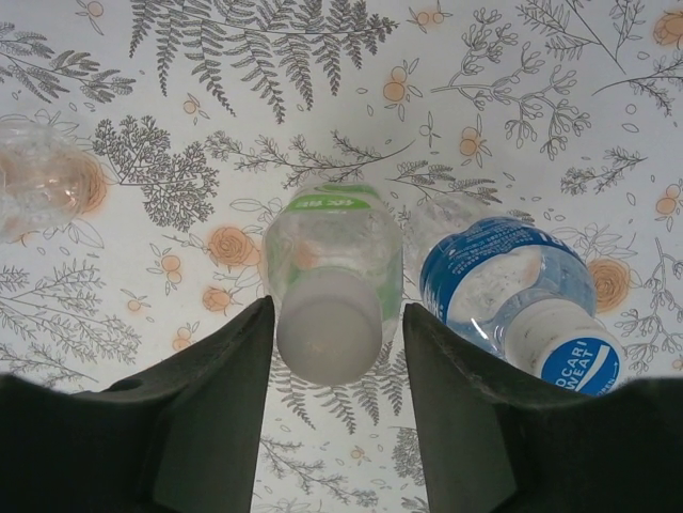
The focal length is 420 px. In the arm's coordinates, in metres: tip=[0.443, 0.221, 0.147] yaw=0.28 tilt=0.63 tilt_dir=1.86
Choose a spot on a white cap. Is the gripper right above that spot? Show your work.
White cap: pixel (329, 340)
Where the gripper would land: (338, 308)
Offset right in the image ≈ -0.002 m
Offset up in the image ≈ 0.001 m
Image right, in the arm's axes = (cos(yaw), sin(yaw)) = (cos(0.28), sin(0.28)) = (0.961, 0.276)
Image up, in the arm's axes = (-sin(yaw), cos(yaw)) = (-0.276, 0.961)
Move = offset right * image right + offset up * image up = -0.002 * (0.961, 0.276) + 0.001 * (-0.276, 0.961) = (-0.002, 0.000) m
Target = tip + move = (0.443, 0.221) + (-0.002, 0.000) = (0.441, 0.221) m
Distance to move = sqrt((-0.002)^2 + 0.000^2) = 0.002 m
Lined up (within 0.02 m)? 0.002 < 0.02, so yes
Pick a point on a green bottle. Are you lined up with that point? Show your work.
Green bottle: pixel (333, 230)
Where the gripper would land: (338, 308)
Offset right in the image ≈ -0.002 m
Offset up in the image ≈ 0.025 m
Image right, in the arm's axes = (cos(yaw), sin(yaw)) = (cos(0.28), sin(0.28)) = (0.961, 0.276)
Image up, in the arm's axes = (-sin(yaw), cos(yaw)) = (-0.276, 0.961)
Move = offset right * image right + offset up * image up = -0.002 * (0.961, 0.276) + 0.025 * (-0.276, 0.961) = (-0.009, 0.023) m
Target = tip + move = (0.443, 0.221) + (-0.009, 0.023) = (0.434, 0.244) m
Distance to move = sqrt((-0.009)^2 + 0.023^2) = 0.025 m
Lined up (within 0.02 m)? 0.025 >= 0.02, so no
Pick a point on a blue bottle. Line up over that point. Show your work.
Blue bottle: pixel (492, 273)
Where the gripper would land: (338, 308)
Offset right in the image ≈ 0.059 m
Offset up in the image ≈ 0.010 m
Image right, in the arm's axes = (cos(yaw), sin(yaw)) = (cos(0.28), sin(0.28)) = (0.961, 0.276)
Image up, in the arm's axes = (-sin(yaw), cos(yaw)) = (-0.276, 0.961)
Move = offset right * image right + offset up * image up = 0.059 * (0.961, 0.276) + 0.010 * (-0.276, 0.961) = (0.054, 0.026) m
Target = tip + move = (0.443, 0.221) + (0.054, 0.026) = (0.497, 0.247) m
Distance to move = sqrt(0.054^2 + 0.026^2) = 0.060 m
Lined up to begin with (within 0.02 m)? 0.060 >= 0.02, so no
